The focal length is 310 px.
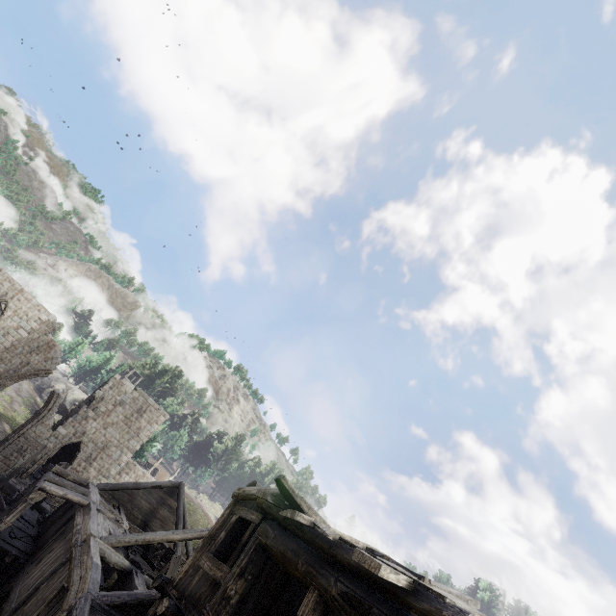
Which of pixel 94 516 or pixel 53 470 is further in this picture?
pixel 53 470

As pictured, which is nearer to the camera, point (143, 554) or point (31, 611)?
point (31, 611)

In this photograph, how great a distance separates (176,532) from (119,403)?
17498 mm

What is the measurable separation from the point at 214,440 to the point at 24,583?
186ft

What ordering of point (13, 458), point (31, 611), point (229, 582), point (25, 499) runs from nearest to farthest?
point (229, 582) < point (31, 611) < point (25, 499) < point (13, 458)

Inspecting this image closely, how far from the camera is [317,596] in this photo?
17.2 ft

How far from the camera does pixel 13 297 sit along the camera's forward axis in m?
24.5

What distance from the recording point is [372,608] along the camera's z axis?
15.0 feet

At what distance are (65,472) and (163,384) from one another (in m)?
55.5

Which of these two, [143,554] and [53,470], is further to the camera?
[53,470]

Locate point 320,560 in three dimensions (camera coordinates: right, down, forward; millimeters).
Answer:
(241, 4685, 5711)

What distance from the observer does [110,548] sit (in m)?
12.7

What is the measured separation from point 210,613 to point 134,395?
87.3 ft

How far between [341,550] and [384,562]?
0.95 m

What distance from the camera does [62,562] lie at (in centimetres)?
1188

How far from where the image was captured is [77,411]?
2623 cm

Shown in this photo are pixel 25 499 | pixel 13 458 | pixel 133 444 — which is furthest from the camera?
pixel 133 444

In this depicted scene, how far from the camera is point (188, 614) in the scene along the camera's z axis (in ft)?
21.9

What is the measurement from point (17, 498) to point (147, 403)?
453 inches

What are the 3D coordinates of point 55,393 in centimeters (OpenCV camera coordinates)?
(-2061, 695, 2512)

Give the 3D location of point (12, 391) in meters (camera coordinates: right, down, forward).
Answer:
(-41.93, 11.83, 43.78)

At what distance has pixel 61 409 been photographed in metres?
52.1

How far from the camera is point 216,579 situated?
704 centimetres
